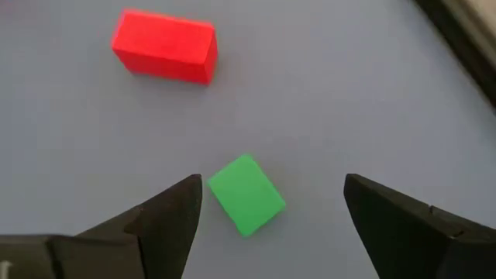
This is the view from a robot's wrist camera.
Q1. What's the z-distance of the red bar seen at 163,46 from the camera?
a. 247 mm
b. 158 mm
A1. b

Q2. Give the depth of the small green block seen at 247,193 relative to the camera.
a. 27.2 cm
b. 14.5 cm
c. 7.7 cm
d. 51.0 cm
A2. b

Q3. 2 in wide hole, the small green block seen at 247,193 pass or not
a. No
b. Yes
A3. b

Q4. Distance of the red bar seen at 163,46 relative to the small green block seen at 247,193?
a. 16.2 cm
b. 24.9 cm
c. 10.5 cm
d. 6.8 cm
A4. c

